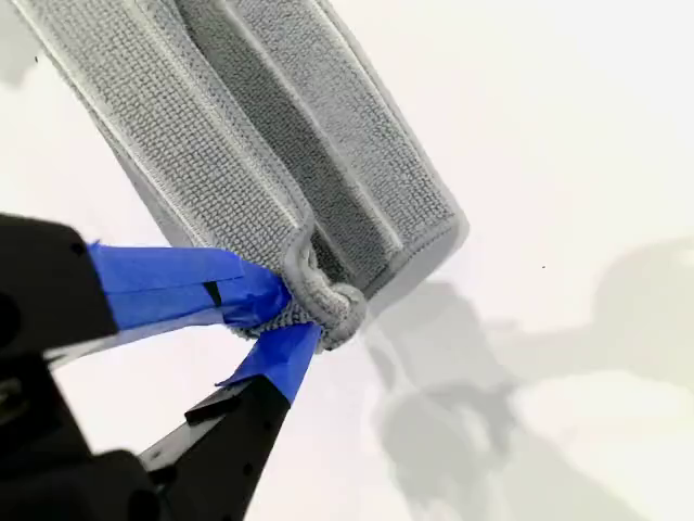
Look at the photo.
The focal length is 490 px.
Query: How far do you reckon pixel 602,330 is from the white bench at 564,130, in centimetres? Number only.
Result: 7
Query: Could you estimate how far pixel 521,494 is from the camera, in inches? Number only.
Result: 8
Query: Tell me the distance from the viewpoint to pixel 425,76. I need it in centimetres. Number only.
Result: 18
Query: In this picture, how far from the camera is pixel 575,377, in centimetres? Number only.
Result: 18
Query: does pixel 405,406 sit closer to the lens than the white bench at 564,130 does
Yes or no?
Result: no
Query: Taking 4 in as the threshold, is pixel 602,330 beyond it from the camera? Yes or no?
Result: yes
